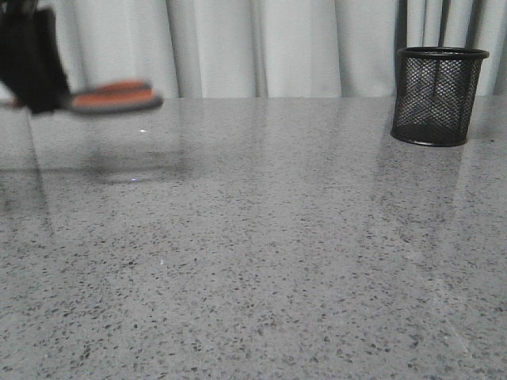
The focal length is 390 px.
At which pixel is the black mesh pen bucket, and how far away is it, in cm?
(436, 111), 40.9 cm
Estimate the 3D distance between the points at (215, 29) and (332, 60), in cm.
19.7
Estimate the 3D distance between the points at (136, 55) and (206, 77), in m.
0.119
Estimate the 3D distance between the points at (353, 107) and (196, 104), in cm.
29.2
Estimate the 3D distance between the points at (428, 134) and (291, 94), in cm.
29.8
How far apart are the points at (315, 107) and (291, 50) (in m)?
0.104
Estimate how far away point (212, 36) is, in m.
0.632
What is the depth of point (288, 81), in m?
0.665
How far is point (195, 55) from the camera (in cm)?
68.4
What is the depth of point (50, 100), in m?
0.327
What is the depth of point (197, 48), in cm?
67.7
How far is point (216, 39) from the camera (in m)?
0.634
